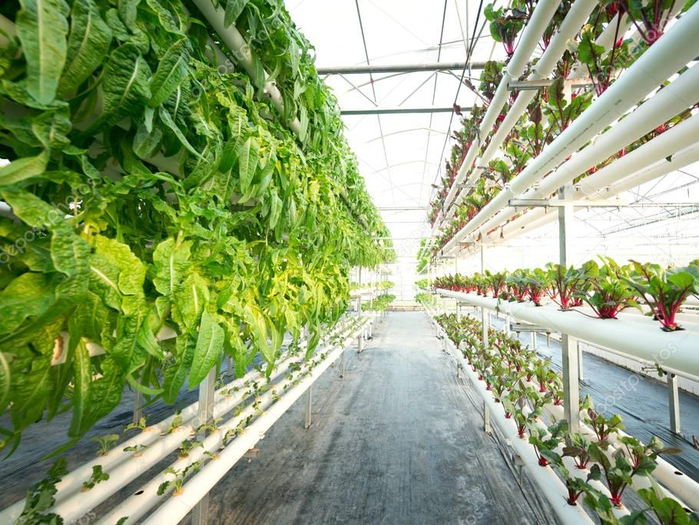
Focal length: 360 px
The width of the white metal support post seen at (566,338) is fifty-one millimetres.
The z-distance from the camera to the beet seedling seen at (662,290) is eight hundred seven millimetres.
Between the beet seedling seen at (662,290) and the white metal support post seen at (566,338), the distance is five hundred seventeen millimetres.
